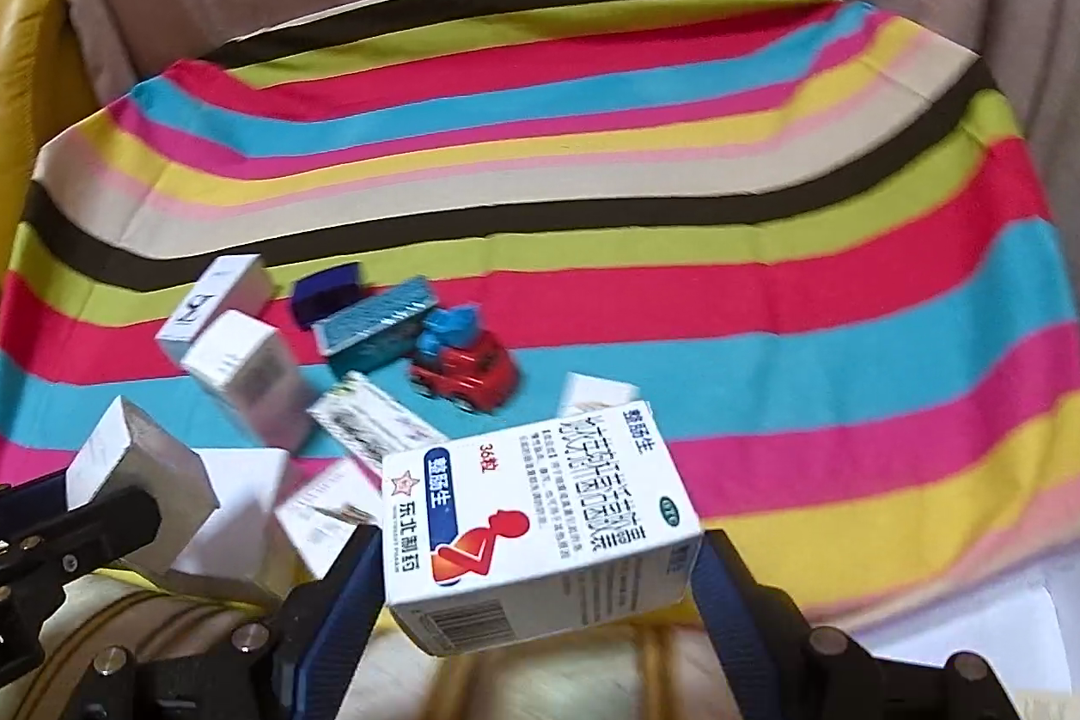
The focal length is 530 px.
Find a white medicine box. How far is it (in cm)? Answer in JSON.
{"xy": [534, 538], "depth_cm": 10.3}
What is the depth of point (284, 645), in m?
0.07
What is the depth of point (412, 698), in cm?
14.0
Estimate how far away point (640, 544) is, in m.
0.10
